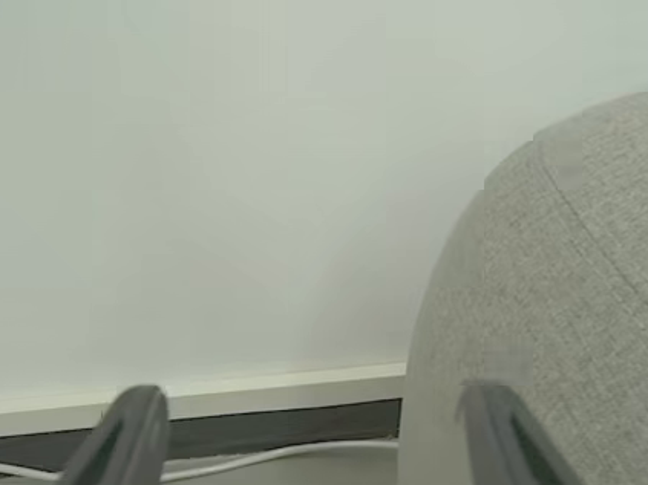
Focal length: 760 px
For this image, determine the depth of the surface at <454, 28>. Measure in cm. 42.3cm
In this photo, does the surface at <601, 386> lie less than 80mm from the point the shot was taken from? no
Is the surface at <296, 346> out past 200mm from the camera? yes
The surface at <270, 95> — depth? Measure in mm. 429mm
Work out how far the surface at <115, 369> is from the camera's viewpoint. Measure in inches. 20.1in
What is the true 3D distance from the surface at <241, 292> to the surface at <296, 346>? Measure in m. 0.060m
